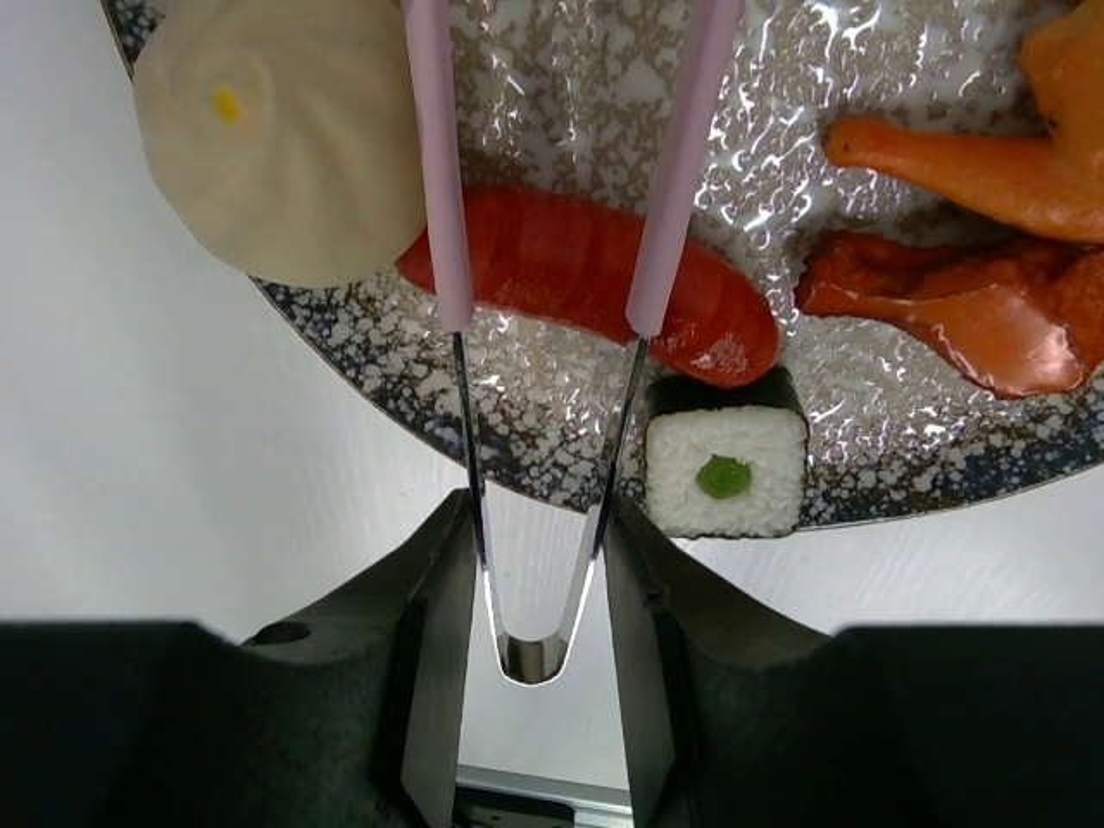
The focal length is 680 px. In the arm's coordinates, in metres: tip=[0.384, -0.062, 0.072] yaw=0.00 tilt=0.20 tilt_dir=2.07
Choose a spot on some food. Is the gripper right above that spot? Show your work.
Food: pixel (727, 449)
Where the gripper would land: (567, 370)
Error right in the image ≈ 0.043 m
Error up in the image ≈ -0.004 m
Image right, in the arm's axes = (cos(yaw), sin(yaw)) = (cos(0.00), sin(0.00)) = (1.000, 0.000)
Image up, in the arm's axes = (-sin(yaw), cos(yaw)) = (0.000, 1.000)
Move = error right × image right + error up × image up = 0.043 × (1.000, 0.000) + (-0.004) × (0.000, 1.000) = (0.043, -0.004) m
New position = tip + move = (0.384, -0.062) + (0.043, -0.004) = (0.427, -0.066) m
Distance to move = √(0.043² + (-0.004)²) = 0.043 m
Lined up (within 0.02 m)? 0.043 ≥ 0.02, so no
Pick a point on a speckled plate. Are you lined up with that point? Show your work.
Speckled plate: pixel (564, 81)
Where the gripper would land: (567, 370)
Error right in the image ≈ -0.003 m
Error up in the image ≈ 0.075 m
Image right, in the arm's axes = (cos(yaw), sin(yaw)) = (cos(0.00), sin(0.00)) = (1.000, 0.000)
Image up, in the arm's axes = (-sin(yaw), cos(yaw)) = (0.000, 1.000)
Move = error right × image right + error up × image up = -0.003 × (1.000, 0.000) + 0.075 × (0.000, 1.000) = (-0.003, 0.075) m
New position = tip + move = (0.384, -0.062) + (-0.003, 0.075) = (0.381, 0.013) m
Distance to move = √((-0.003)² + 0.075²) = 0.075 m
Lined up (within 0.02 m)? 0.075 ≥ 0.02, so no
